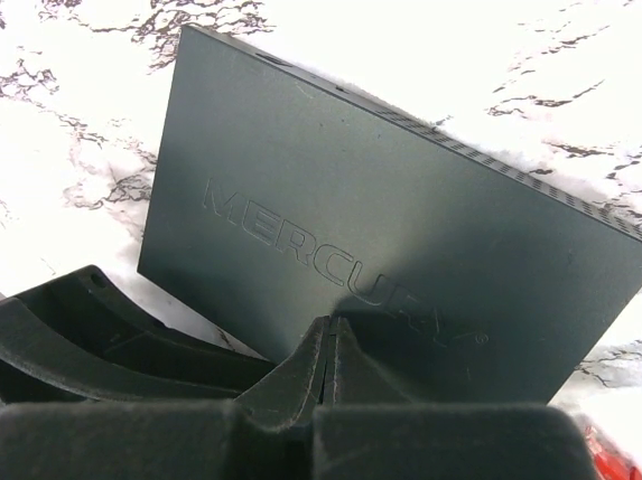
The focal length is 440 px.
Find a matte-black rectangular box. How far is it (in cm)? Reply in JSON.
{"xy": [306, 201], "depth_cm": 14.2}
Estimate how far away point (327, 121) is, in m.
0.131
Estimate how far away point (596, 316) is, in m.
0.116
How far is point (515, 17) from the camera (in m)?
0.127
